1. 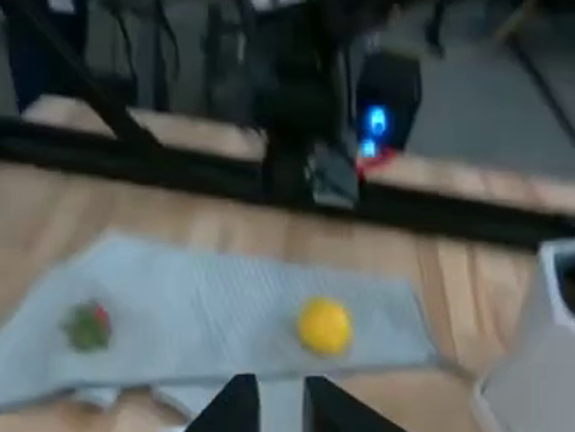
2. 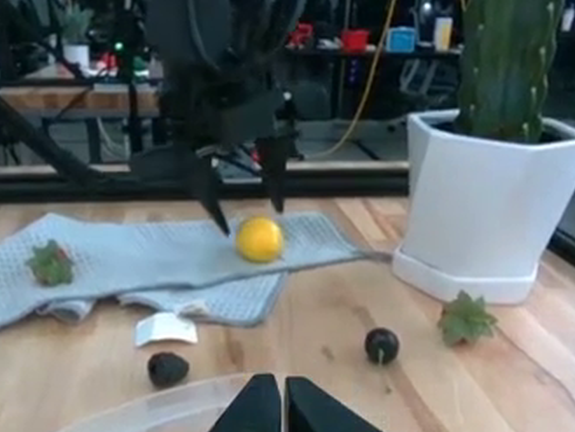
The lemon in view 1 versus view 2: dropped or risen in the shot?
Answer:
dropped
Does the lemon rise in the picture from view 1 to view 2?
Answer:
yes
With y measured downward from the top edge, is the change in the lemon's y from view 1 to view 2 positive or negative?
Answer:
negative
